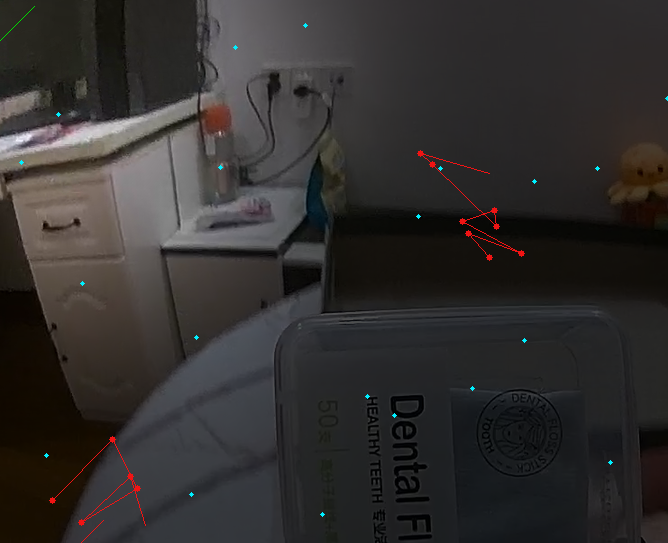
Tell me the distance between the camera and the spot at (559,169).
Its depth is about 1.35 metres.

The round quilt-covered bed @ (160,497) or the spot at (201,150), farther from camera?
The spot at (201,150) lies farther out.

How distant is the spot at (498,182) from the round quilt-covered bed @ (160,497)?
Around 1.32 metres.

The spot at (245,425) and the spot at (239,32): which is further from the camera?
Looks like the spot at (239,32).

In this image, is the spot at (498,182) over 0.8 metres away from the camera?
yes

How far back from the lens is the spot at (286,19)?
1.36 metres.

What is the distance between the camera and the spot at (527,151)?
The camera is 1.35 metres from the spot at (527,151).

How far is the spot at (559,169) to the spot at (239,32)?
Looks like 0.92 metres.

